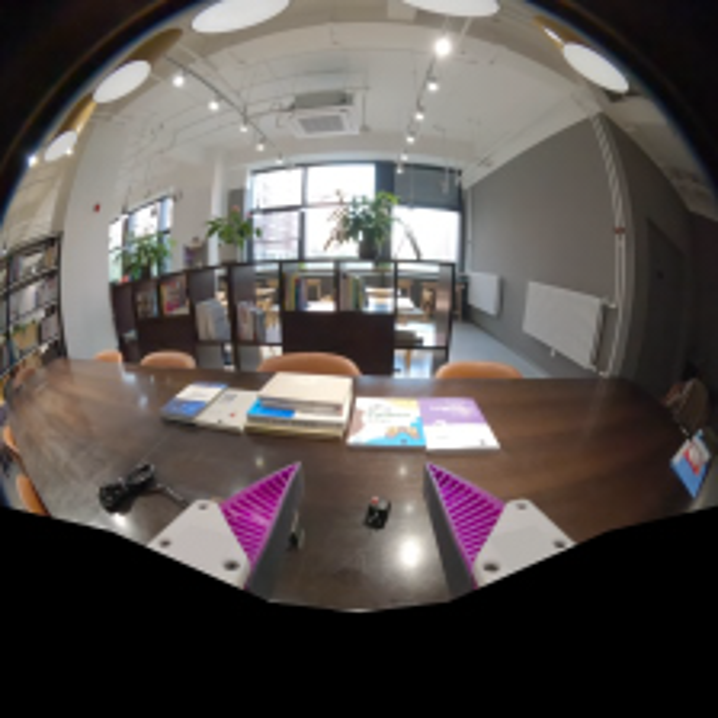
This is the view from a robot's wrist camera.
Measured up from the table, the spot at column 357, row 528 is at 0.0 centimetres.
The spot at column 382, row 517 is 2.0 centimetres above the table.
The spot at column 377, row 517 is 2.1 centimetres above the table.
